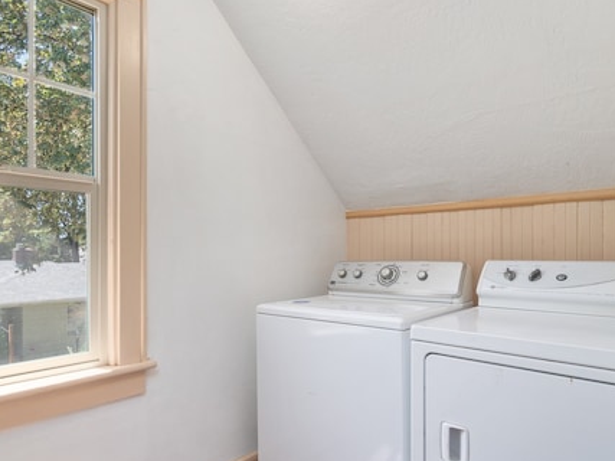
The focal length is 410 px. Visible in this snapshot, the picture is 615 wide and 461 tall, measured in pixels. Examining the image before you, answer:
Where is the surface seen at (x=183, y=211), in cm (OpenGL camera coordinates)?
(-50, 8, -160)

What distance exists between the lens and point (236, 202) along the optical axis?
1811mm

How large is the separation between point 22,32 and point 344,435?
1.70 m

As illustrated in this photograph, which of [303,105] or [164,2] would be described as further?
[303,105]

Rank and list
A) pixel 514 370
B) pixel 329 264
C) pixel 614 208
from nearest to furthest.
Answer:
pixel 514 370, pixel 614 208, pixel 329 264

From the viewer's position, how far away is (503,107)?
63.8 inches

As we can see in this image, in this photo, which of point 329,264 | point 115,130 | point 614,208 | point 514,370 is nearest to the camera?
point 514,370

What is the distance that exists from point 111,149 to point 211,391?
1052 mm

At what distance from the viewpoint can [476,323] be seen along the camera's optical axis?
4.42 ft

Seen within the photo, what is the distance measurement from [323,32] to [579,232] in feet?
4.25

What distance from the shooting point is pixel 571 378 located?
1.04m

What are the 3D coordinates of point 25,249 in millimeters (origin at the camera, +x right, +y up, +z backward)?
(-899, -62, -1217)

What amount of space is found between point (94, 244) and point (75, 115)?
0.45m

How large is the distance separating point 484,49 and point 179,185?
1206 millimetres

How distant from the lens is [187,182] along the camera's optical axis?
1.62 metres

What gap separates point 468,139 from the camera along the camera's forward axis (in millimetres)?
1776

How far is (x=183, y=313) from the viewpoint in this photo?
62.9 inches

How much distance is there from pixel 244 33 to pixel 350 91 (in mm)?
541

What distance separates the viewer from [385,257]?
2273mm

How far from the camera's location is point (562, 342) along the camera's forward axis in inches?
42.4

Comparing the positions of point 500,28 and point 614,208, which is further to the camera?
point 614,208

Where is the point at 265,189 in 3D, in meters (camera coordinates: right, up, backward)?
(-0.21, 0.20, -1.95)

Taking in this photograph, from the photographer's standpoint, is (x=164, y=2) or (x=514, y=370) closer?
(x=514, y=370)
